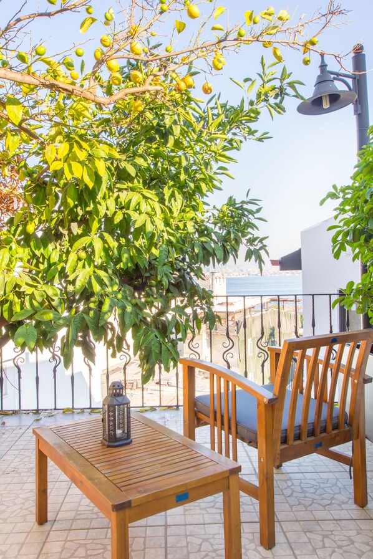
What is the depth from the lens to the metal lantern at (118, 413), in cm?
171.8
